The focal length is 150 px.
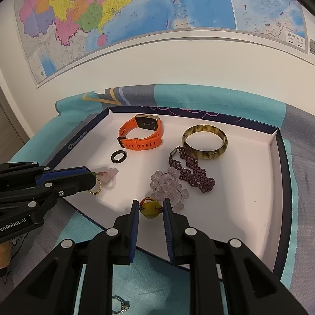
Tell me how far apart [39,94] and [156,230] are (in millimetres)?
795

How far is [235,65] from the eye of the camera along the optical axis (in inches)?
7.47

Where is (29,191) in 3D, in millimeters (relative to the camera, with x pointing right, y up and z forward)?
(-98, -24, 81)

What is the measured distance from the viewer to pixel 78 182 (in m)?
0.12

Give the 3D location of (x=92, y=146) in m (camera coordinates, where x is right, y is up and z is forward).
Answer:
(-0.109, 0.020, 0.232)

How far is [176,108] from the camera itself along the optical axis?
216 millimetres

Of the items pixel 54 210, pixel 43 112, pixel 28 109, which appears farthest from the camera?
pixel 28 109

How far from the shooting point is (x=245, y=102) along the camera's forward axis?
20.9cm

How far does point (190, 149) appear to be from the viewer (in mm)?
178

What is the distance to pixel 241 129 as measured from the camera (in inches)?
7.12

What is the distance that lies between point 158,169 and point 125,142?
0.210ft

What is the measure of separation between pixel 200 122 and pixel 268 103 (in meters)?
0.13

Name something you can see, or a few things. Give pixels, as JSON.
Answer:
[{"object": "red cord", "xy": [150, 209]}, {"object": "lilac bracelet", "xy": [168, 187]}, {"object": "small ring", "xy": [120, 307]}]

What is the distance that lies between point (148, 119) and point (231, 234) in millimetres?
188

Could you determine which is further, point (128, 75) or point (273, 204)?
point (128, 75)

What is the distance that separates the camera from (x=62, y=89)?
1.395 feet

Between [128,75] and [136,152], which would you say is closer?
[136,152]

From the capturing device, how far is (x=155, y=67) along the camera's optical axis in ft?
0.85
